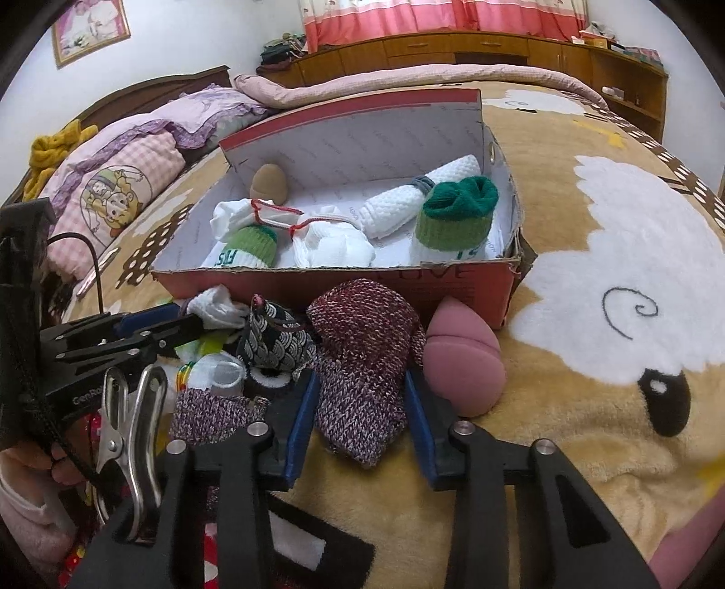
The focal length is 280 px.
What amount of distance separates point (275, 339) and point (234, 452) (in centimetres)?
7.7

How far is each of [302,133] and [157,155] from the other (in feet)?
2.673

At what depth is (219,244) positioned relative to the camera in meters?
0.269

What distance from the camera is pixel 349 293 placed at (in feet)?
0.385

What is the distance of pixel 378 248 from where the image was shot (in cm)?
19.7

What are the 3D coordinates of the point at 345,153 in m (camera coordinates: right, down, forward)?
(-0.018, -0.147, 0.243)

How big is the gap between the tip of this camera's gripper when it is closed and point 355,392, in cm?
2.5

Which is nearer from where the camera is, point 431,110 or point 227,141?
point 431,110

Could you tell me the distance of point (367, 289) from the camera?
4.62 inches

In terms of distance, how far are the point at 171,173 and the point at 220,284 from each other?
928 millimetres

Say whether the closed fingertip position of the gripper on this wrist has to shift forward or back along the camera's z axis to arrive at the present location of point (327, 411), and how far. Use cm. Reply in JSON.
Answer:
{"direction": "back", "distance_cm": 2.5}

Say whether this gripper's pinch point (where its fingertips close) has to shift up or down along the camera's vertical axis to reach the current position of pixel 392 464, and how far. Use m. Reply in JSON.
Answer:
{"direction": "down", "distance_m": 0.034}

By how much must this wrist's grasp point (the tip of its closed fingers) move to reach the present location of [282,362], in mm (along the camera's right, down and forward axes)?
(-44, -6, 11)

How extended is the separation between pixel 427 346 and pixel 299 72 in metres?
2.692

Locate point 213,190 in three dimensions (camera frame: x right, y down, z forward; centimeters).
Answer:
(-16.6, -12.7, 25.7)

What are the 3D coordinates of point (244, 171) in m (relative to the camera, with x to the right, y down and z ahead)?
(-0.139, -0.156, 0.278)

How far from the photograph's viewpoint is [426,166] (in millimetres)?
236

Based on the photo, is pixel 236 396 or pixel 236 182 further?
pixel 236 182

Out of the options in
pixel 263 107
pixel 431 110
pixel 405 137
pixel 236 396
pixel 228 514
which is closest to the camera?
pixel 228 514

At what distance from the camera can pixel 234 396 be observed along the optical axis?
13.5cm

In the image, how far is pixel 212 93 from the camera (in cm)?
87.9

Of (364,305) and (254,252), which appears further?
(254,252)

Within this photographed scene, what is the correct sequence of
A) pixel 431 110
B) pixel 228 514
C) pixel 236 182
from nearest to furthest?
1. pixel 228 514
2. pixel 431 110
3. pixel 236 182

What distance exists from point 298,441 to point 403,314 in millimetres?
65

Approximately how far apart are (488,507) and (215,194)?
0.334 metres

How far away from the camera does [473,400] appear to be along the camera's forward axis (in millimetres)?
101

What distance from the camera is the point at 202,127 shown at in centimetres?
77.2
